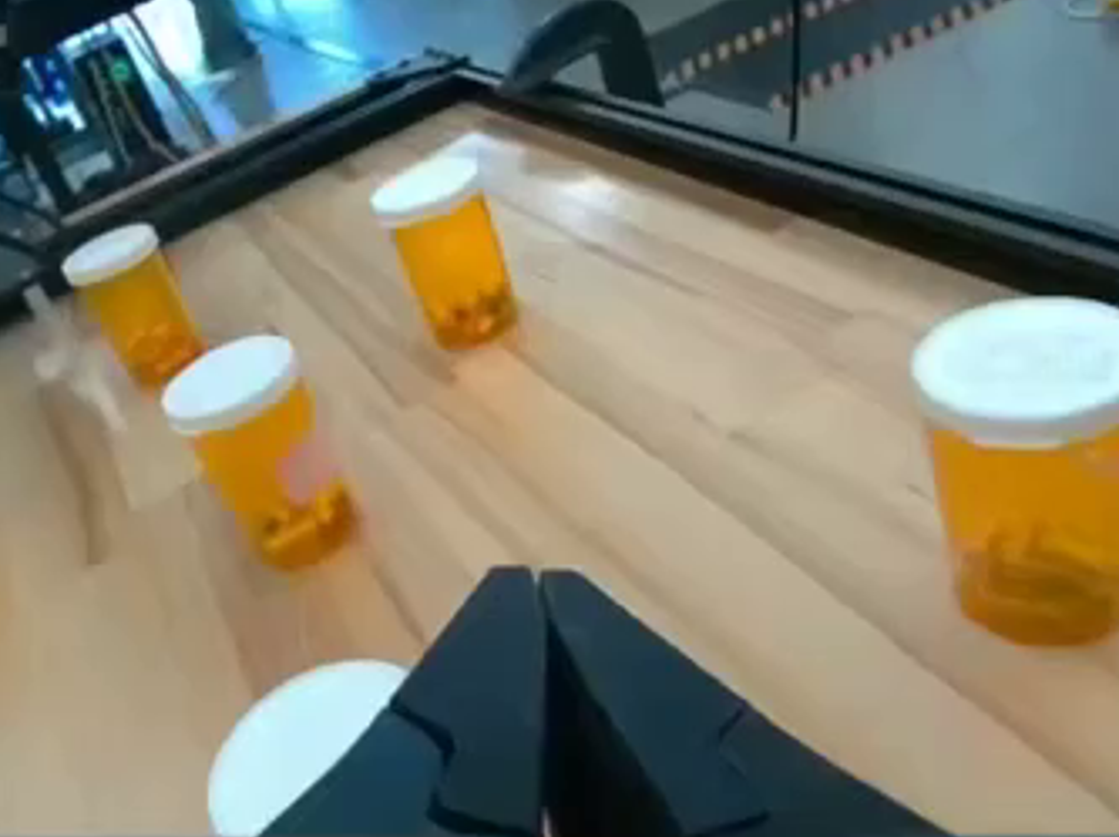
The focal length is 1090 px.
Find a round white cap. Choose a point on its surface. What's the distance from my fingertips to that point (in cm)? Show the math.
Where the fingertips would meet: pixel (549, 610), depth ~ 10.9 cm
Round white cap: pixel (310, 717), depth ~ 20.4 cm
Forward = object depth - fingertip depth = 20.4 - 10.9 = 9.5 cm
Right of the fingertips ~ -3.5 cm
Down from the fingertips ~ 3.7 cm
Straight-line distance = sqrt(forward**2 + right**2 + down**2) = sqrt(9.5**2 + (-3.5)**2 + 3.7**2) = 10.8 cm
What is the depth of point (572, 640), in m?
0.087
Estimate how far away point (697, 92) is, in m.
3.033
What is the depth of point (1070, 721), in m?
0.225
